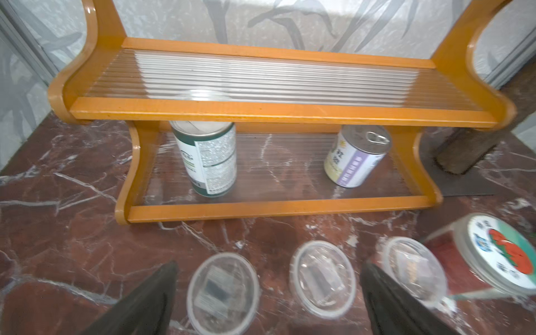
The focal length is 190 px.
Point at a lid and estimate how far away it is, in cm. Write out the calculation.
Pixel: (222, 298)
Endpoints: (187, 293), (259, 293)
Span in the image = 259 - 187 = 72 px
True span: about 6.8 cm
Depth = focal length * true span / span in the image = 190 * 6.8 / 72 = 17.9 cm
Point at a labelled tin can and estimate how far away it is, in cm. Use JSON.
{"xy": [361, 145], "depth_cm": 26.9}
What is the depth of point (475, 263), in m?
0.208
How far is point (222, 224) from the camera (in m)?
0.284
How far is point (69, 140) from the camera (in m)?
0.340
